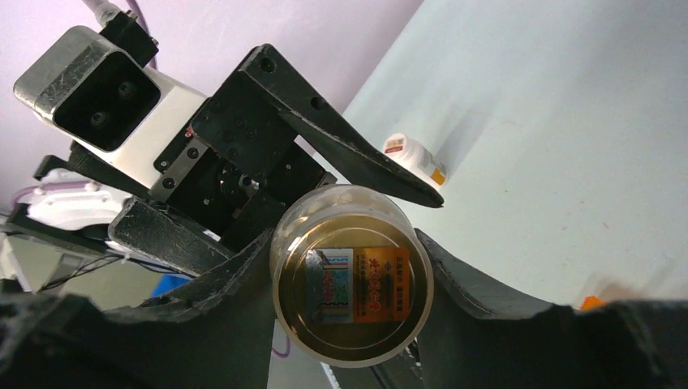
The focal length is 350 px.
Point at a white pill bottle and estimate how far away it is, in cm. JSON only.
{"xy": [402, 149], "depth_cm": 45.7}
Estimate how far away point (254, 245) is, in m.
0.12
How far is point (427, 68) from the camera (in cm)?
65.1
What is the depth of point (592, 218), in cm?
36.9
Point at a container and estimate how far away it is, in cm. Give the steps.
Pixel: (350, 261)
Edges: (272, 283), (431, 267)
Size in pixels = sqrt((431 - 272)**2 + (283 - 267)**2) = 160 px
Physical size ~ 4.7 cm
Distance from the camera = focal length * physical size / size in pixels = 350 * 4.7 / 160 = 10.3 cm
